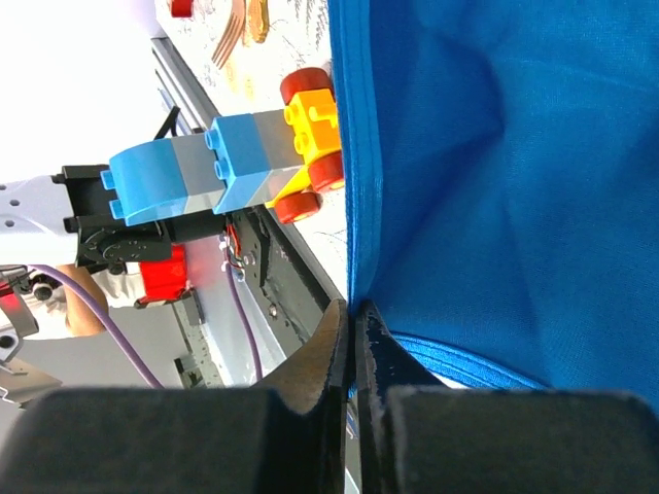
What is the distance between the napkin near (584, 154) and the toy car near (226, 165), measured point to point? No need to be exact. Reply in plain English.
The toy car near (226, 165) lies at a distance from the napkin near (584, 154) of about 6 in.
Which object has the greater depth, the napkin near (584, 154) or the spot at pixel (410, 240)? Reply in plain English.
Depth comparison of the napkin near (584, 154) and the spot at pixel (410, 240): the farther is the spot at pixel (410, 240).
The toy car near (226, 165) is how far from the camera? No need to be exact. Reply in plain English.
Relative to the camera, the toy car near (226, 165) sits at a depth of 9 in.
